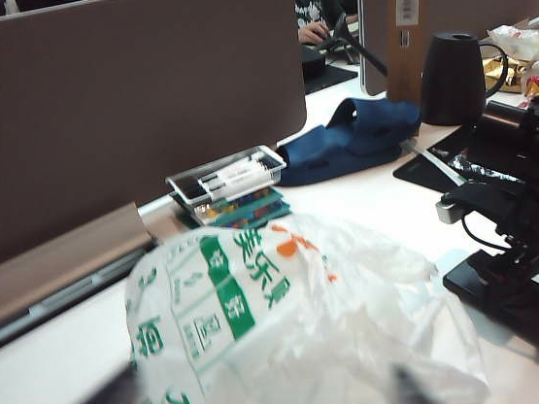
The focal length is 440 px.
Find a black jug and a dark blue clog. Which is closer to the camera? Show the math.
Black jug: at (454, 78), depth ≈ 90.8 cm
Dark blue clog: at (352, 137), depth ≈ 79.2 cm
Depths: 79.2 < 90.8
Answer: dark blue clog
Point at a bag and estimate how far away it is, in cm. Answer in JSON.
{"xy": [318, 321], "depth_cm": 26.0}
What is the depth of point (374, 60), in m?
0.936
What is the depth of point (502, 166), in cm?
40.0
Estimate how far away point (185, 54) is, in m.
0.720
